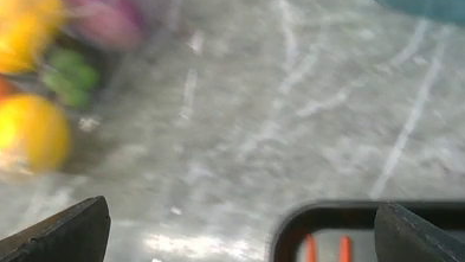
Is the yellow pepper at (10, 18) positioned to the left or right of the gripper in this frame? Left.
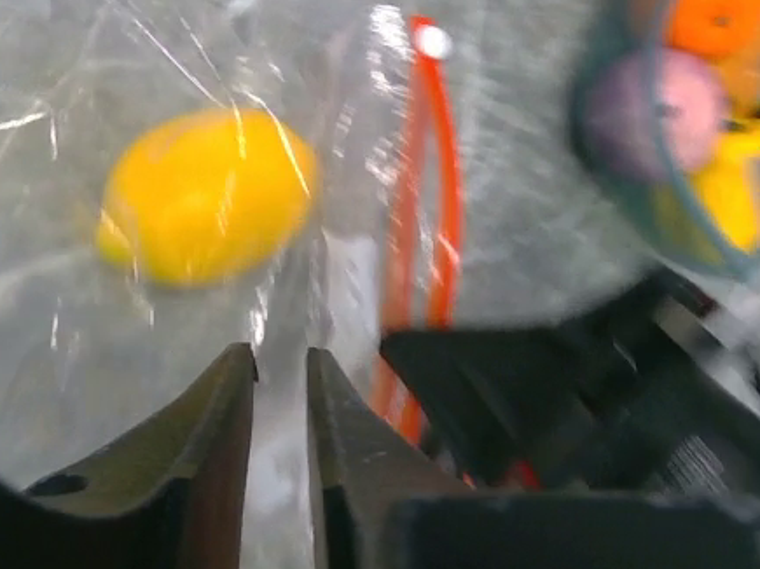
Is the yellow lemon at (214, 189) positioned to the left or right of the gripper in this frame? Left.
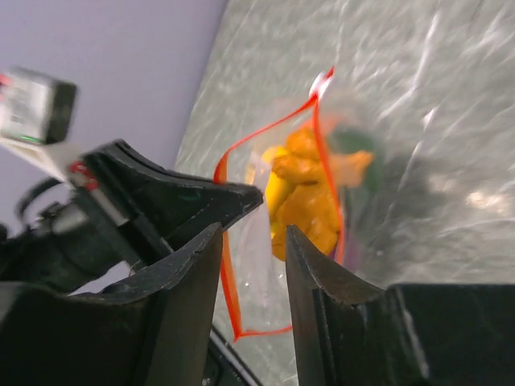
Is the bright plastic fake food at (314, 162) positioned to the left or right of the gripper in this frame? Right.
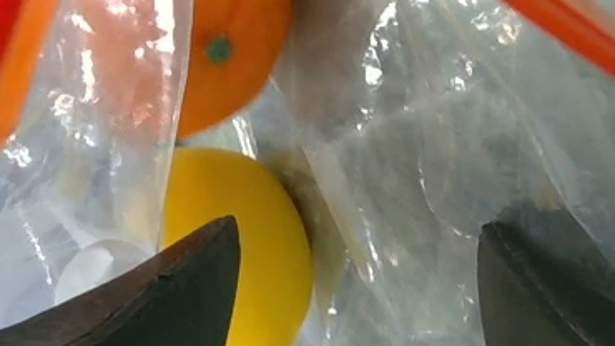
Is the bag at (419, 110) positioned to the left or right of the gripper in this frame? Right.
